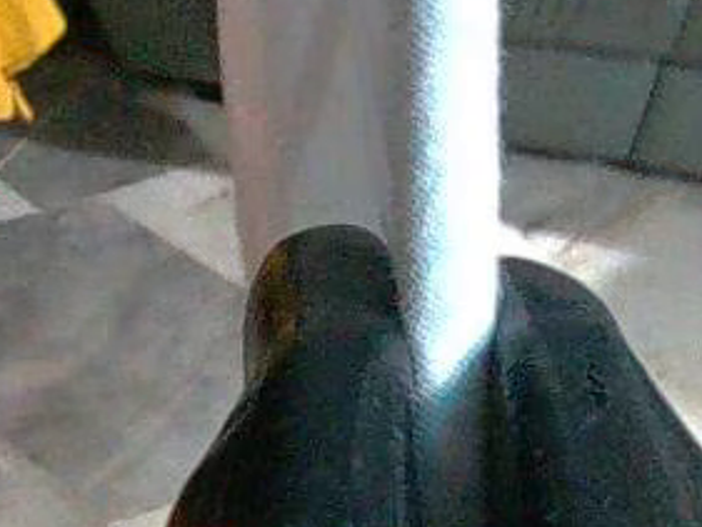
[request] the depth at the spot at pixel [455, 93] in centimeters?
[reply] 7.3 cm
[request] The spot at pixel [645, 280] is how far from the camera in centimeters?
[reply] 113.7 cm
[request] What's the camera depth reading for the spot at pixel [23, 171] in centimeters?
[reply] 123.4 cm
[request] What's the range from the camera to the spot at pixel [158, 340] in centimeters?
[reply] 106.4 cm
